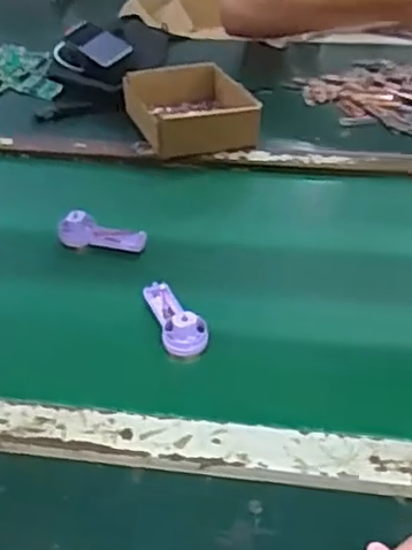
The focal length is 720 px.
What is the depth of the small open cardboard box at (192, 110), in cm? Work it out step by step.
Endpoints: (124, 108), (262, 108)
Actual size ≈ 18.0 cm
Size in the image = 262 - 124 = 138 px
Depth = focal length × actual size / size in the image = 720 × 18.0 / 138 = 93.9 cm
